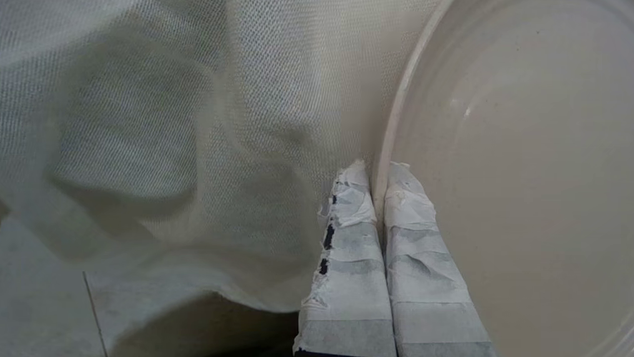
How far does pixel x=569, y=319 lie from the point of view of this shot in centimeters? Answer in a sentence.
Its depth is about 18.0 cm.
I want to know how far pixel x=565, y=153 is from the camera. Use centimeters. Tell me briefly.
17.3 cm.
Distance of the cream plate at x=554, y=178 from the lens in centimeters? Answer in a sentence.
Its depth is about 17.4 cm.
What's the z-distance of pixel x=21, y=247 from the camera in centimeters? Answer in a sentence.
Pixel x=21, y=247 sits about 53.5 cm away.
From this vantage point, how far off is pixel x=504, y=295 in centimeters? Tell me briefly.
Close to 17.6 cm.
